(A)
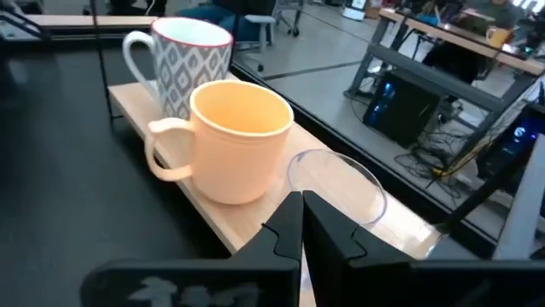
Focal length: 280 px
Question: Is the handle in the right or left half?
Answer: Left

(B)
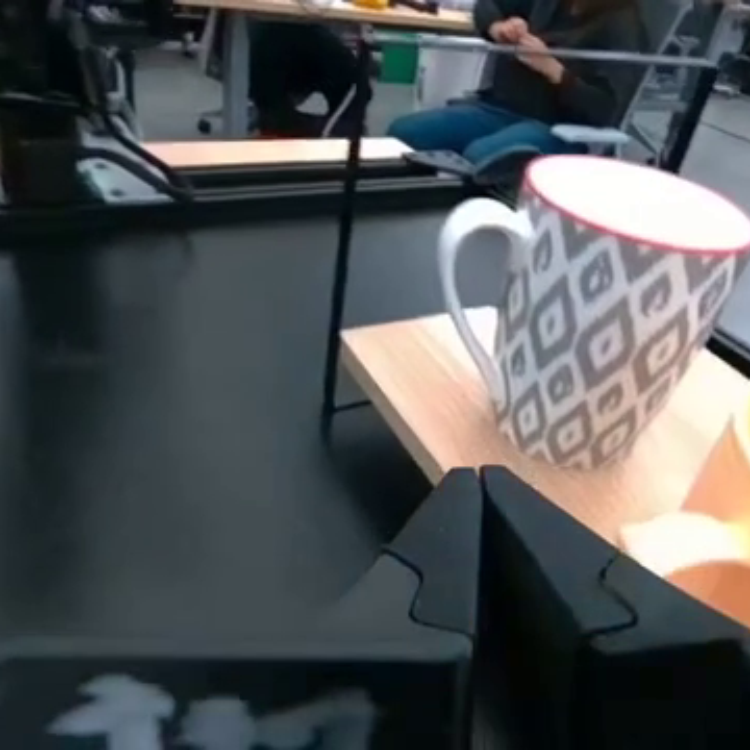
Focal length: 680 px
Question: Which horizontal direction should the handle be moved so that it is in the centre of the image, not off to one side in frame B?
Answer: Left

